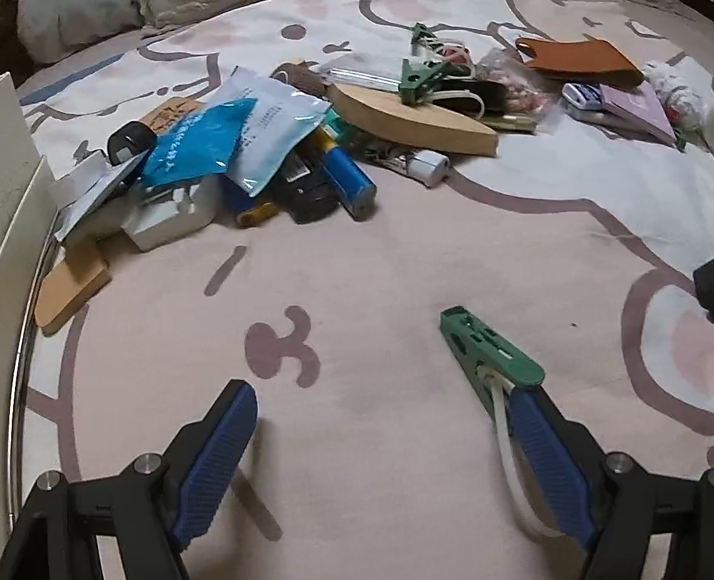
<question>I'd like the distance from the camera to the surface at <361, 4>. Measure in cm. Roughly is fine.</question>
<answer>I'd say 33 centimeters.</answer>
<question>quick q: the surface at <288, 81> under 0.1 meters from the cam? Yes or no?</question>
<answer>No</answer>
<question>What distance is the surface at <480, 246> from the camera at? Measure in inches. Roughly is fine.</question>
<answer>I'd estimate 6 inches.</answer>
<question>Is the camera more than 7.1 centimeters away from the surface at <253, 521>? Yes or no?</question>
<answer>Yes</answer>
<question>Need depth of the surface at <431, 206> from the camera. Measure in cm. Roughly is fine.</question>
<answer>Approximately 18 centimeters.</answer>
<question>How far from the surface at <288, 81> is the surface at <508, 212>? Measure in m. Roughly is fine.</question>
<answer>About 0.15 meters, straight-line.</answer>
